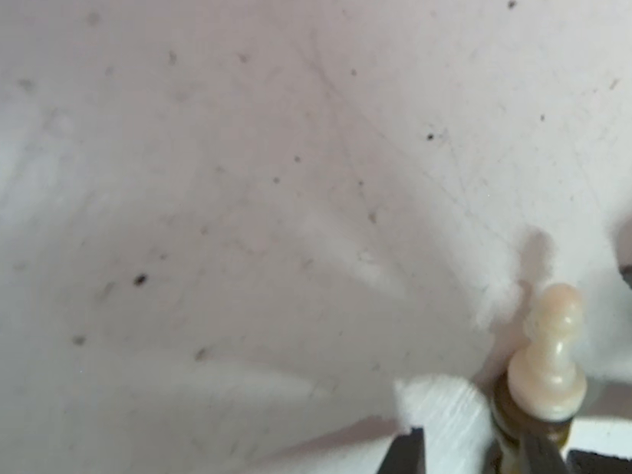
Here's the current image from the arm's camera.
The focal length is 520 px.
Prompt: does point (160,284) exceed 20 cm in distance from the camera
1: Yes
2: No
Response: 2

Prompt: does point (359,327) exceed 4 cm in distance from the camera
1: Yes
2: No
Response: 1

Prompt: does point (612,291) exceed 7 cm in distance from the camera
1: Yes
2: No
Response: 1

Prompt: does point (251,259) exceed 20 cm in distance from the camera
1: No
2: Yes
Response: 1

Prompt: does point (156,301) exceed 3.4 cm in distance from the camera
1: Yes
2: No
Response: 1

